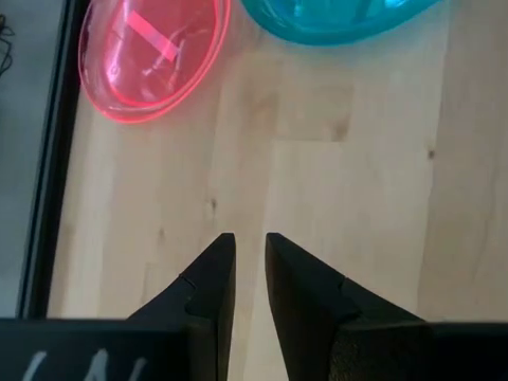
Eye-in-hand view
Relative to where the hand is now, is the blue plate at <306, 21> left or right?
Right, as far as I can tell.

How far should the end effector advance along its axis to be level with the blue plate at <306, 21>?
The blue plate at <306, 21> is 15.5 cm ahead.

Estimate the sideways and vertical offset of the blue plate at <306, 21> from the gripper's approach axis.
Move 4.6 cm to the right and 8.6 cm up.

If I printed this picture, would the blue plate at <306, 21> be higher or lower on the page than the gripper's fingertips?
The blue plate at <306, 21> is higher in the picture.

